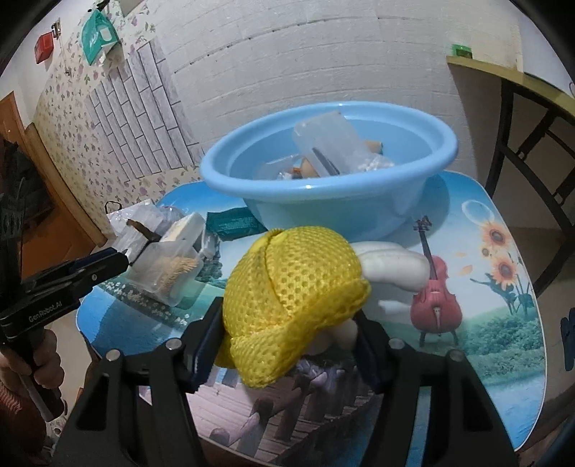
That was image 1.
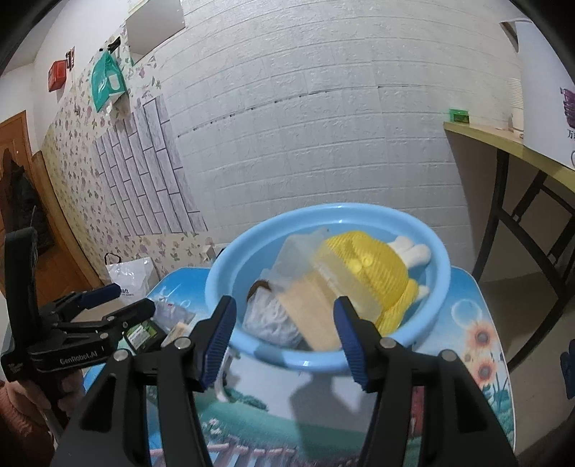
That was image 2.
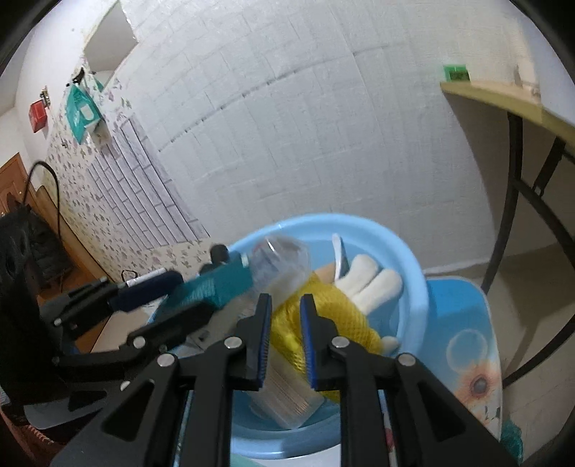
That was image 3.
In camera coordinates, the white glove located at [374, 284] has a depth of 15.0 centimeters.
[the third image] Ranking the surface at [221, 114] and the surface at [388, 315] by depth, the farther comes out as the surface at [221, 114].
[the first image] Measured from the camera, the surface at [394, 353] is 6.6 centimeters away.
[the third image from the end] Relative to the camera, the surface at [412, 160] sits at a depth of 21.3 centimeters.
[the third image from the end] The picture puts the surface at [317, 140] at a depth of 19.9 centimeters.
